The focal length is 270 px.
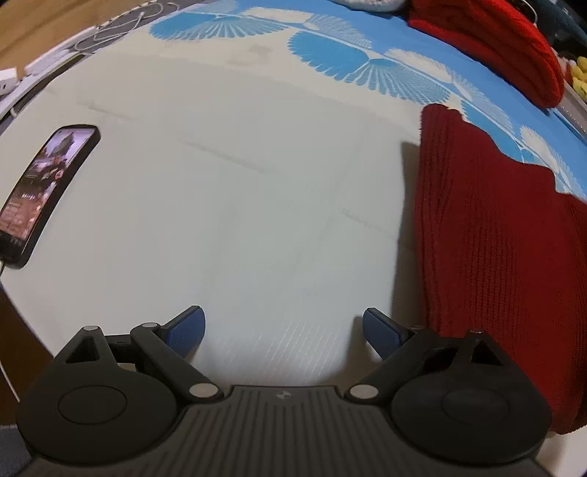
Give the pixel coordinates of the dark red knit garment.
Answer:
[495, 257]

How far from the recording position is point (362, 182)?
0.697 ft

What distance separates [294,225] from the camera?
0.612 ft

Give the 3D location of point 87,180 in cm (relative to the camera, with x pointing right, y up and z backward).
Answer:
(-17.2, 5.6, -18.4)

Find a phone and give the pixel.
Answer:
[48, 191]

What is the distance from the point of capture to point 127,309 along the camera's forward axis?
0.147 meters

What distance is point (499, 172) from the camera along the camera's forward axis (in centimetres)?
19.4

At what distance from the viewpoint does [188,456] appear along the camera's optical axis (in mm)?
37

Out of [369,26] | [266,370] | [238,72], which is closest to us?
[266,370]

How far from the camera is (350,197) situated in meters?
0.204

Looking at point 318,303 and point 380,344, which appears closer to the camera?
point 380,344

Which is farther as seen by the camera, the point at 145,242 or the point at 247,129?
the point at 247,129

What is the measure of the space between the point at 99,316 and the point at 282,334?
11.8 centimetres

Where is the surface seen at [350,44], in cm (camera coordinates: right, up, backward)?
(10.5, 33.4, -35.4)

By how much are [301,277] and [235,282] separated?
0.041m

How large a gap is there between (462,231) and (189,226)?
19.3 cm

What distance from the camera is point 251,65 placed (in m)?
0.280

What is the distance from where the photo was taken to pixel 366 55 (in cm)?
34.1
